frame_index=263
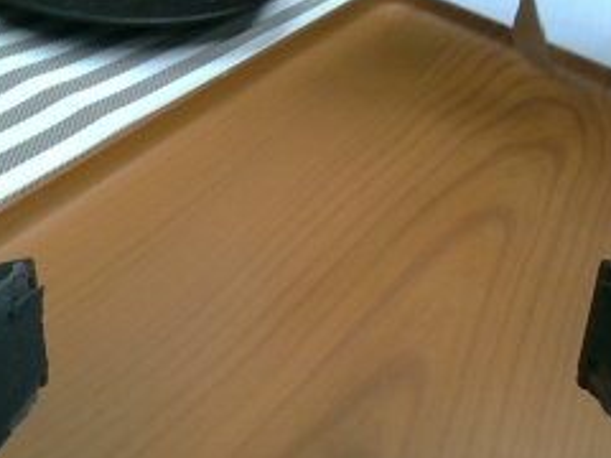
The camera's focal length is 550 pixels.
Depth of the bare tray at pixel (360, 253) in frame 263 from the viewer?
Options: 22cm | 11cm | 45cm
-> 22cm
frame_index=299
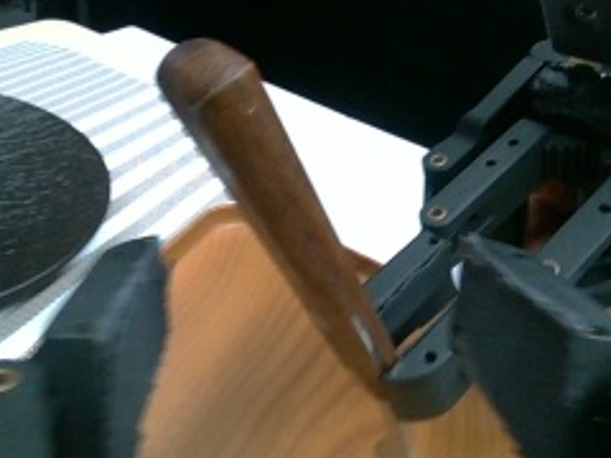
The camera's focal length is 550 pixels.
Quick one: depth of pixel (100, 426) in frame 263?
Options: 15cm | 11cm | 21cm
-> 15cm
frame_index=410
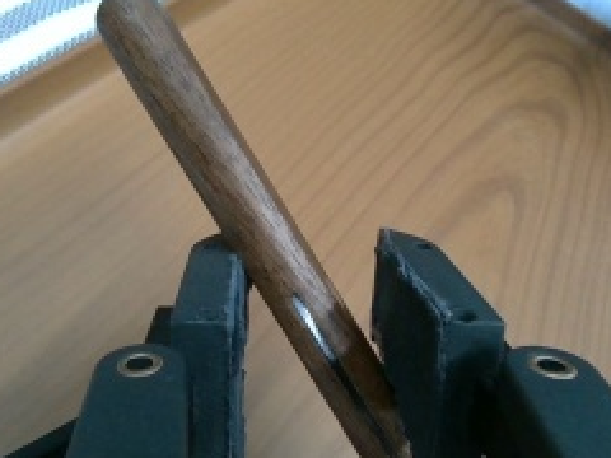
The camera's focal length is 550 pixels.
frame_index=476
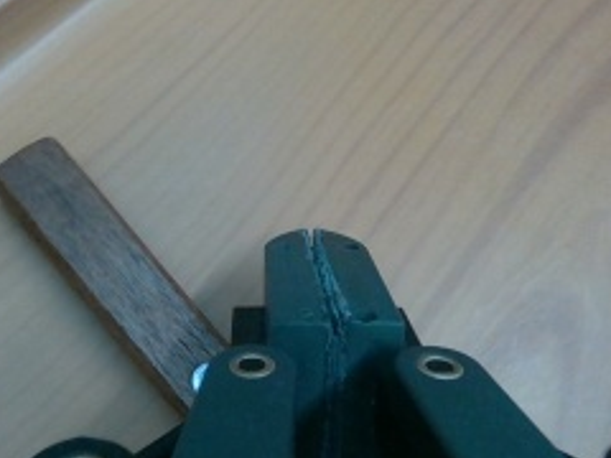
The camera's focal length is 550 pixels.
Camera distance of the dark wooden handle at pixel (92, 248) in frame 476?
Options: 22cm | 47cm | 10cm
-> 10cm
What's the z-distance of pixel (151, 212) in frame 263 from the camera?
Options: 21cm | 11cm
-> 21cm
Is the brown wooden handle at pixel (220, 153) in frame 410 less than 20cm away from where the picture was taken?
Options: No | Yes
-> Yes
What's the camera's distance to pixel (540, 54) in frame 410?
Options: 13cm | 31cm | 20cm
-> 31cm
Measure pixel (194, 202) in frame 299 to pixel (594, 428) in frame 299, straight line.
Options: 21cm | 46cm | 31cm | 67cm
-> 31cm
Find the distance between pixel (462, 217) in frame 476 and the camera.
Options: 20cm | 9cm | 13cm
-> 13cm
